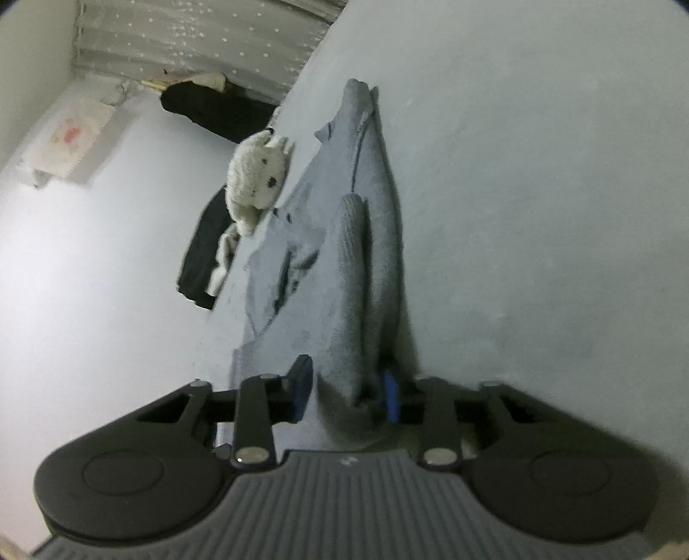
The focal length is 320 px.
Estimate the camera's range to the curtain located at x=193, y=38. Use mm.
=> 1636 mm.
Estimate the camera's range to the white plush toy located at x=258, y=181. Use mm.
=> 590 mm.
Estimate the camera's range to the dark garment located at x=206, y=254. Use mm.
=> 1026 mm.
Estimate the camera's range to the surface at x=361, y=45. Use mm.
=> 433 mm.
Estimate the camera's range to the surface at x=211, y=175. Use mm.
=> 2138 mm.
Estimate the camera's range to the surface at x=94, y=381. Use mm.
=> 1422 mm.
